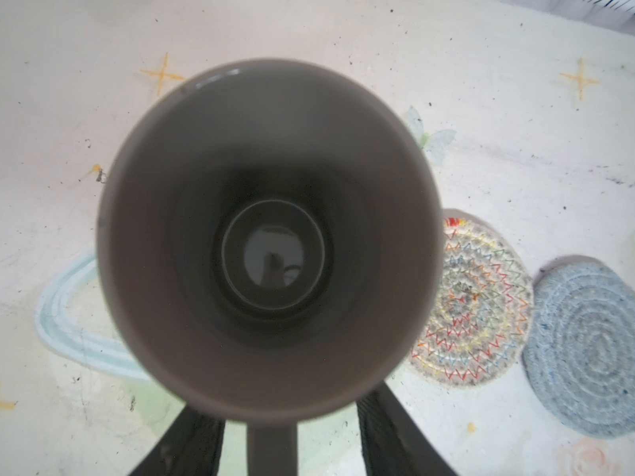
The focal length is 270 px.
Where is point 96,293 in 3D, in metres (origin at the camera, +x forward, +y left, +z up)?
(0.157, 0.139, -0.033)

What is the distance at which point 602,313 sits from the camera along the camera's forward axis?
209 mm

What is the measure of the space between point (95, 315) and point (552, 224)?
324 mm

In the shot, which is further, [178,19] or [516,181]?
[516,181]

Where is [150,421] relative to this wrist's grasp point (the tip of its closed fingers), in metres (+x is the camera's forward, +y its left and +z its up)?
(0.061, 0.092, -0.056)

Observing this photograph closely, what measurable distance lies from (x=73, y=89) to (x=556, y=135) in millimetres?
360

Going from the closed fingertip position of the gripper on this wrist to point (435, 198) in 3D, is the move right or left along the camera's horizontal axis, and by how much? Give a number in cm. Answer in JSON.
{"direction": "right", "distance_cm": 3.8}

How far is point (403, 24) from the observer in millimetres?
214

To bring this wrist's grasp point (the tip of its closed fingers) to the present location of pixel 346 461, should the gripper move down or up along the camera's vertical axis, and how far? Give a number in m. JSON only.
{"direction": "down", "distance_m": 0.083}

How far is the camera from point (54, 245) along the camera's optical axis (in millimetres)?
155

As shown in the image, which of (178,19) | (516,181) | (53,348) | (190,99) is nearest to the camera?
(190,99)

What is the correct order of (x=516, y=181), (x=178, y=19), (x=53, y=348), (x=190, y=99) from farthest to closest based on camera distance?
(x=516, y=181) → (x=178, y=19) → (x=53, y=348) → (x=190, y=99)

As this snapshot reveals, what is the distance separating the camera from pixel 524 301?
0.646 ft

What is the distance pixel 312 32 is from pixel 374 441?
23.5 cm

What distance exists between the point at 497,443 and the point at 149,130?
0.255m

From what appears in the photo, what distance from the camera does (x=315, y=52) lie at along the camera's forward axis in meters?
0.199

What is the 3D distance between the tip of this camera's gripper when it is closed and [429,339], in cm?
12.3

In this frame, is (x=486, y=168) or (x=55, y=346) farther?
(x=486, y=168)

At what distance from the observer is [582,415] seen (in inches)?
7.82

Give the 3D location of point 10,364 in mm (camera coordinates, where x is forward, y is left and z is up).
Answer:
(145, 183, -71)

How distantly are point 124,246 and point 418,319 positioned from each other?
0.070 metres

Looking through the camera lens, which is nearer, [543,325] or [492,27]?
[543,325]

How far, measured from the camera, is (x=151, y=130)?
0.059 meters

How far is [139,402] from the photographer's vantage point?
0.156 metres

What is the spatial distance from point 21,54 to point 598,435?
0.456 m

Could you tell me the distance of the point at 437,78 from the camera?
21.4 cm

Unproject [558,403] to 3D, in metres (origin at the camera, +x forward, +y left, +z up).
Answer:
(0.196, -0.158, -0.102)
